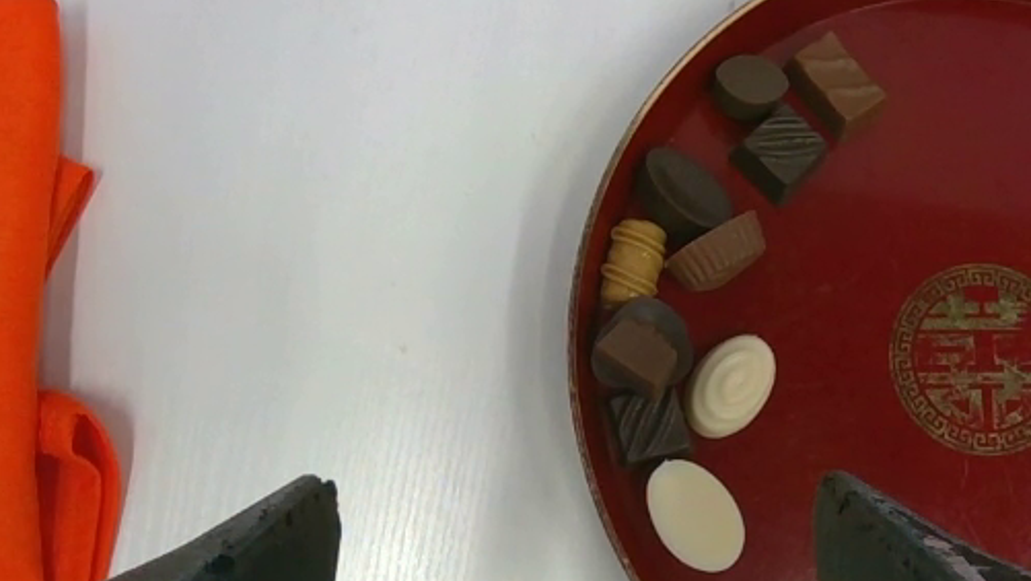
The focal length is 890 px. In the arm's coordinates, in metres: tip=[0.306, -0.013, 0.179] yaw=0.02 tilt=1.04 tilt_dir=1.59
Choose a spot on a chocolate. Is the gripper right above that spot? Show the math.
Chocolate: pixel (778, 151)
Going straight down, the gripper lands at: (575, 505)
Error right in the image ≈ 0.073 m
Error up in the image ≈ 0.123 m
Image right, in the arm's axes = (cos(yaw), sin(yaw)) = (cos(0.02), sin(0.02)) = (1.000, 0.020)
Image up, in the arm's axes = (-sin(yaw), cos(yaw)) = (-0.020, 1.000)
Move = error right × image right + error up × image up = 0.073 × (1.000, 0.020) + 0.123 × (-0.020, 1.000) = (0.071, 0.124) m
New position = tip + move = (0.306, -0.013) + (0.071, 0.124) = (0.377, 0.111) m
Length of the move = √(0.071² + 0.124²) = 0.143 m
Lined up (within 0.02 m)? 0.143 ≥ 0.02, so no
